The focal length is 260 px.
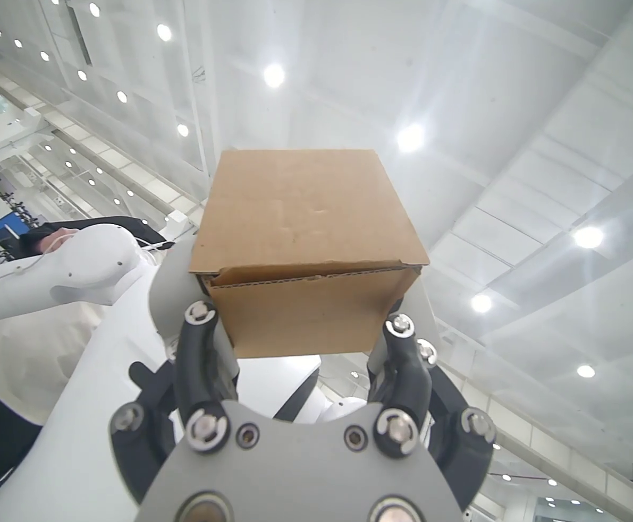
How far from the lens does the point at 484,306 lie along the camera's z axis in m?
3.726

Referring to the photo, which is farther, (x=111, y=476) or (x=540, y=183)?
(x=540, y=183)

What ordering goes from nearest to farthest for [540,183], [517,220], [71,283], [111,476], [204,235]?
[204,235] → [111,476] → [71,283] → [540,183] → [517,220]

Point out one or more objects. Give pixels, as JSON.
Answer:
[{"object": "high white ceiling", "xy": [369, 45]}]

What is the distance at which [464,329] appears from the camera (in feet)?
13.636

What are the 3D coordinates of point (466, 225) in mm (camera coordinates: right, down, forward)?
(1915, -454, 3299)

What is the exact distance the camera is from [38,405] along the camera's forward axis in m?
0.491

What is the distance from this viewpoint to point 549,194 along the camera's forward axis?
2.576m

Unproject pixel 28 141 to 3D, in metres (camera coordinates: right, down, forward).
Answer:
(-6.526, -2.723, 4.871)

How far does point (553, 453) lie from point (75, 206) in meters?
9.987

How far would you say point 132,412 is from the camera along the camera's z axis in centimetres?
7.0

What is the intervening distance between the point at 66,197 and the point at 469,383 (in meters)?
9.139

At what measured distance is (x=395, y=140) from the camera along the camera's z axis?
127.68 inches

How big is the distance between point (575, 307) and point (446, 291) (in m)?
1.485

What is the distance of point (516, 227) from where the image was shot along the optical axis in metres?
2.954

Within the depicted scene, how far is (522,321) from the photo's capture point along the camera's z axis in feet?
11.007

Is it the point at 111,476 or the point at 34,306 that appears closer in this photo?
the point at 111,476

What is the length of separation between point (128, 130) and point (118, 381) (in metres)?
6.796
